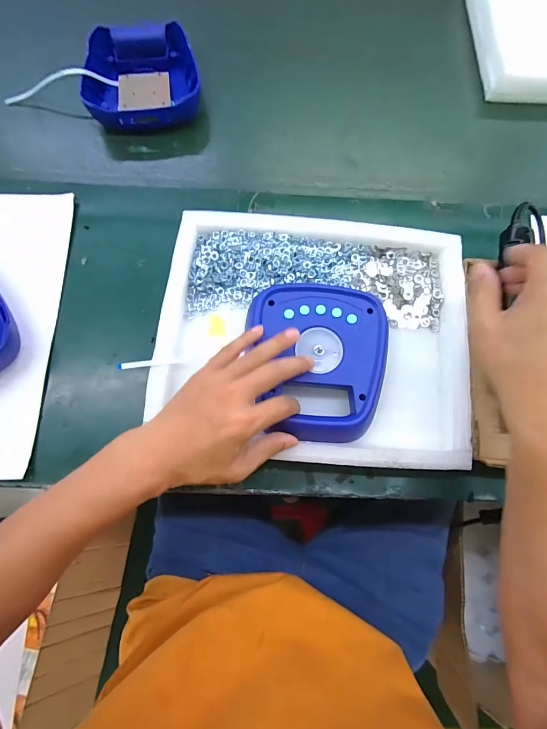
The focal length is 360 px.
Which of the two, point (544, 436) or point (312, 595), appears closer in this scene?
point (544, 436)

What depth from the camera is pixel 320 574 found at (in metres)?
0.52

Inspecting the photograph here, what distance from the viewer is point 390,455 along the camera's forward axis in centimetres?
37.5

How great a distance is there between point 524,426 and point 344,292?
21.9 cm

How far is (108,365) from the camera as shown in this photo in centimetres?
43.3

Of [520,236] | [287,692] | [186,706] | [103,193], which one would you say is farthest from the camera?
[103,193]

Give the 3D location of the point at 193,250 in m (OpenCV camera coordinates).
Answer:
(-0.100, -0.143, 0.445)

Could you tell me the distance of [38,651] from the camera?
69.7cm

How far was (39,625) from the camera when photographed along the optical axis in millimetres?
698

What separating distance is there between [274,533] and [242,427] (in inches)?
13.36

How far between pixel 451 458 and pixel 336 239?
11.57 inches

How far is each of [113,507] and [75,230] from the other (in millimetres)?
377

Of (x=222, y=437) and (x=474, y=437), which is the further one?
(x=474, y=437)

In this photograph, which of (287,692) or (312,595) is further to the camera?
(312,595)

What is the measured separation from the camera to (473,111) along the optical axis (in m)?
0.58

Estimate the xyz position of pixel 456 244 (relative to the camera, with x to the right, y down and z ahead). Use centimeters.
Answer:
(23.0, -15.2, 44.7)

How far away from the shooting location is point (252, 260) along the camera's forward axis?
0.44 m

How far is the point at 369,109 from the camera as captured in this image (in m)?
0.62

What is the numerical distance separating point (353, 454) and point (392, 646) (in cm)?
27.9

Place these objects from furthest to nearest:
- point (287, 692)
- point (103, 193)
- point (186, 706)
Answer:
point (103, 193) → point (287, 692) → point (186, 706)

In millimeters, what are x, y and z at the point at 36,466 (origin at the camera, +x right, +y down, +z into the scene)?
(-270, 116, 405)

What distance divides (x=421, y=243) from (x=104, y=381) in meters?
0.43

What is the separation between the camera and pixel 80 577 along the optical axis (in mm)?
759
